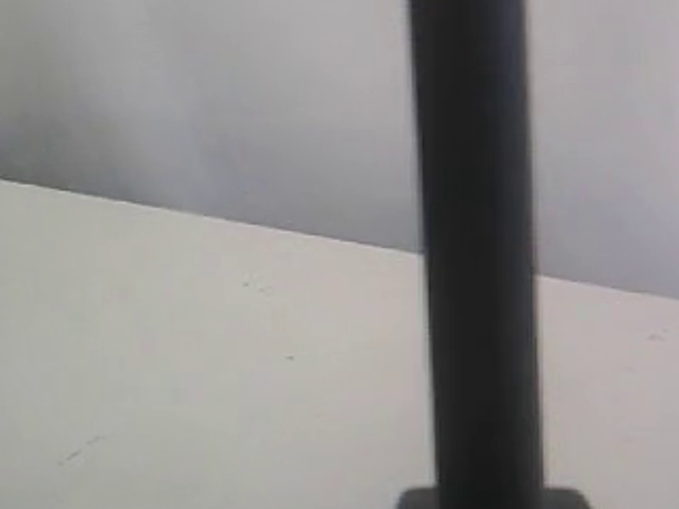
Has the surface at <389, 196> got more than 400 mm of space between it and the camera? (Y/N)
Y
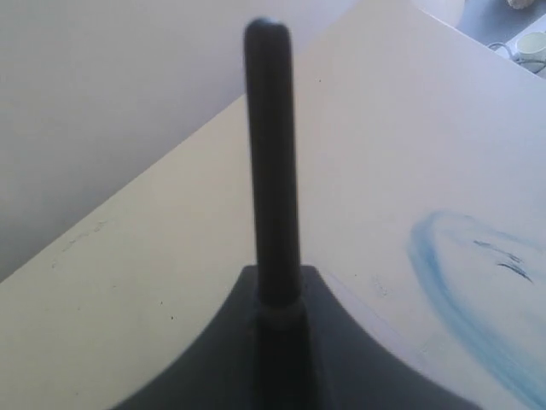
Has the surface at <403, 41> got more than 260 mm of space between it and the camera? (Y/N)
Y
